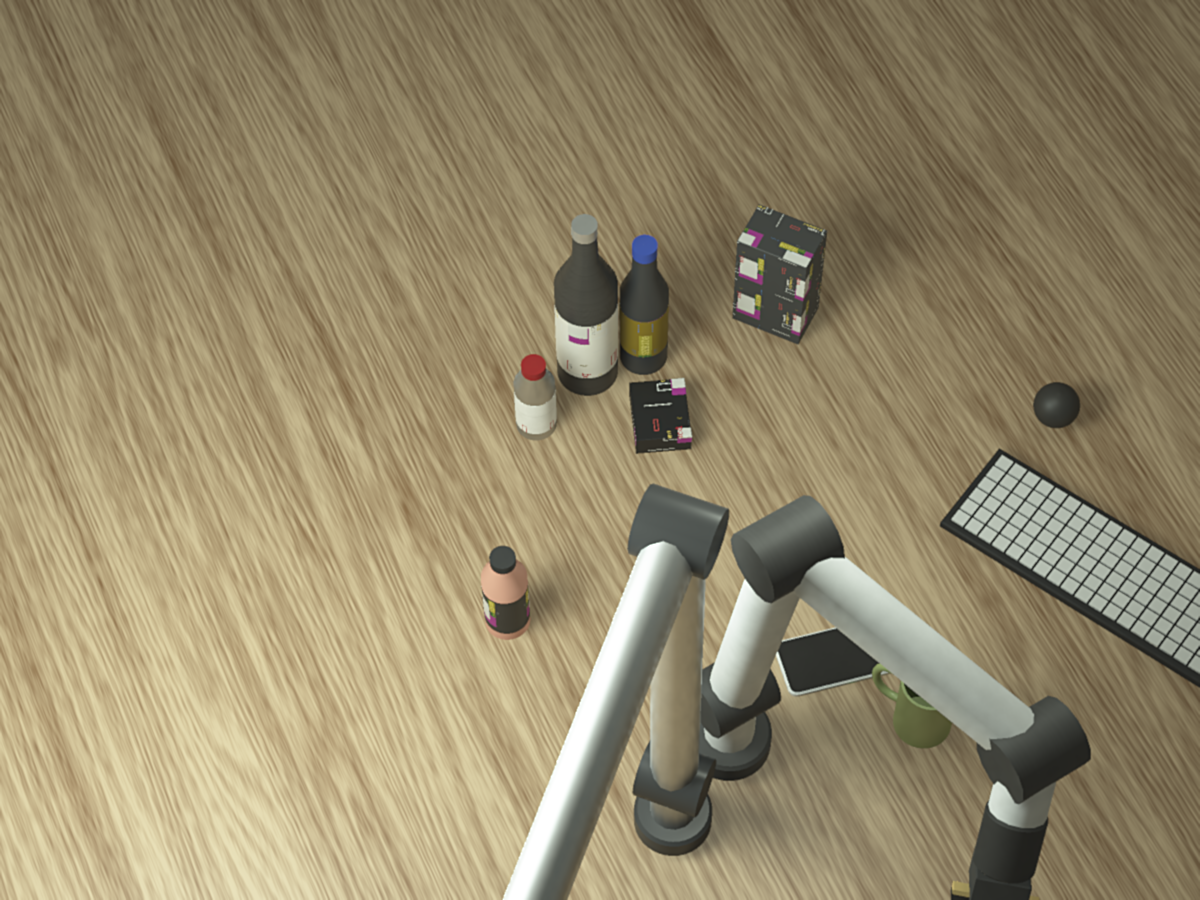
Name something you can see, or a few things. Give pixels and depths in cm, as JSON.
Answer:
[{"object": "bottle", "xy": [505, 594], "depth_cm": 285.9}, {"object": "keyboard", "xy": [1084, 560], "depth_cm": 297.9}]

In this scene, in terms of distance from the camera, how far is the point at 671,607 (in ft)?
7.238

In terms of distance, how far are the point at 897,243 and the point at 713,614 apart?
0.591 meters

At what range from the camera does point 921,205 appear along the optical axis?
3277mm

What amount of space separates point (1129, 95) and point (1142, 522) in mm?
658

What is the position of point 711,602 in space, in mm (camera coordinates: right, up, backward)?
(131, -179, -2973)

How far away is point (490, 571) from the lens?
285.1cm

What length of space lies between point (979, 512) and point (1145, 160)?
0.602 metres

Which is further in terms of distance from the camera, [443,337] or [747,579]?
[443,337]

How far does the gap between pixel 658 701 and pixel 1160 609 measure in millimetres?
735

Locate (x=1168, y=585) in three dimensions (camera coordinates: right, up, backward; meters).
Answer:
(0.665, -0.158, -2.961)

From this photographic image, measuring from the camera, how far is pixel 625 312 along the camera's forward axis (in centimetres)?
304.4

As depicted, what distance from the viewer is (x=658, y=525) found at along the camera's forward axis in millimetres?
2215

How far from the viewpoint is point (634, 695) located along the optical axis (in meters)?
2.179

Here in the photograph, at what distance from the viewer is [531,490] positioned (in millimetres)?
3056

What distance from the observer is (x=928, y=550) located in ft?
9.868

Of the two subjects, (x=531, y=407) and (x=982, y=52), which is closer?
(x=531, y=407)
